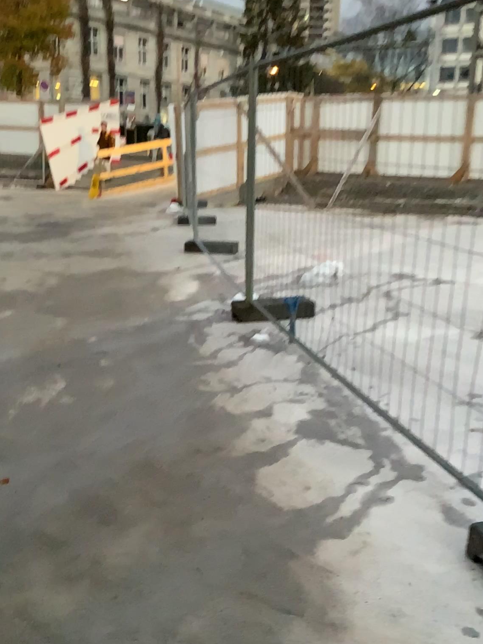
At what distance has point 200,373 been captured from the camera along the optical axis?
14.0 feet

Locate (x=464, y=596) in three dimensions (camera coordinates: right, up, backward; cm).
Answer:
(74, -91, -221)

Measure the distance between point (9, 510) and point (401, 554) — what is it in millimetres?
1550

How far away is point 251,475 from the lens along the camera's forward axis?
304 centimetres

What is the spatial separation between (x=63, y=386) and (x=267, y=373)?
1.25 meters

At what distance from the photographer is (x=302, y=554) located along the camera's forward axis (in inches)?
96.3

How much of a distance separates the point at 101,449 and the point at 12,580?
3.30 ft

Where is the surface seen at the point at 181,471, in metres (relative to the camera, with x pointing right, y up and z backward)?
(-0.27, -0.68, -3.06)

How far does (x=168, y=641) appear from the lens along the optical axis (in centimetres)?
202

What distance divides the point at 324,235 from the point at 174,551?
7.05ft

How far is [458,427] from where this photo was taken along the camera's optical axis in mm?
3429

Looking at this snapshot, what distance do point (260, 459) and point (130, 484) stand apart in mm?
631

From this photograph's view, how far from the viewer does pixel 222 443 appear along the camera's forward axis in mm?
3342

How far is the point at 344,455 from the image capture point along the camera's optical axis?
322 cm

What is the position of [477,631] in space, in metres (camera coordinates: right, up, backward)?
(0.73, -0.95, -2.05)

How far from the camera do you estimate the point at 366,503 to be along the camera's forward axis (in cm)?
280

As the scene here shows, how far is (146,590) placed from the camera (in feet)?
7.38
